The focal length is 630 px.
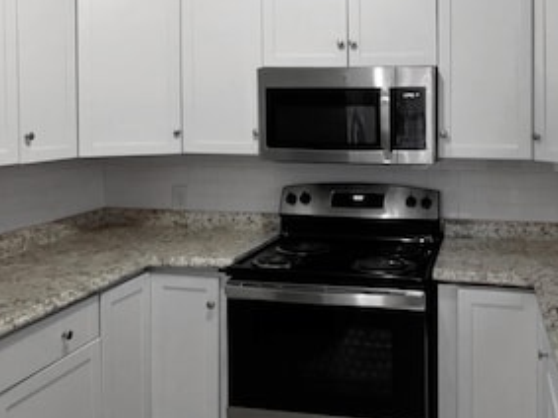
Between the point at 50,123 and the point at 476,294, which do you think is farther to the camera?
the point at 50,123

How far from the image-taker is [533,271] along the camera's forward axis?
2.27 metres

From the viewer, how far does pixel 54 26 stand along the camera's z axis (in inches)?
106

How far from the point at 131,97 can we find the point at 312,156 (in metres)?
0.87

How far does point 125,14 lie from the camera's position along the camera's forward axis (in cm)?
293

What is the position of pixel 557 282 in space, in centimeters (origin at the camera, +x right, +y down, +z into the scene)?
(97, 26, 209)

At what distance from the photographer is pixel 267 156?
288cm

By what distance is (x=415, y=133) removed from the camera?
261 centimetres

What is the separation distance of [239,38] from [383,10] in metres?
0.67

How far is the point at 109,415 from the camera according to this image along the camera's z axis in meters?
2.52

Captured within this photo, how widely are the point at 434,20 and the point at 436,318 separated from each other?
1262 millimetres

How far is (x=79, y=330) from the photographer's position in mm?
2336

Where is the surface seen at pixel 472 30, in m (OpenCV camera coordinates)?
(0.83, -0.76, 2.60)

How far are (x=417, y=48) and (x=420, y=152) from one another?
0.47 metres

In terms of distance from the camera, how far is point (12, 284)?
2376mm

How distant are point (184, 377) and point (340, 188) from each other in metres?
1.09

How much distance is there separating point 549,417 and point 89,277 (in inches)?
65.4

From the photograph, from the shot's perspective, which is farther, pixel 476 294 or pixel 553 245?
pixel 553 245

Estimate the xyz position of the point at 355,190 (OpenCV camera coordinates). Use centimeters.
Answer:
(38, -9, 298)

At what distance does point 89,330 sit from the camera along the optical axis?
239cm

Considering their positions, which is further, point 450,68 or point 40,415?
point 450,68
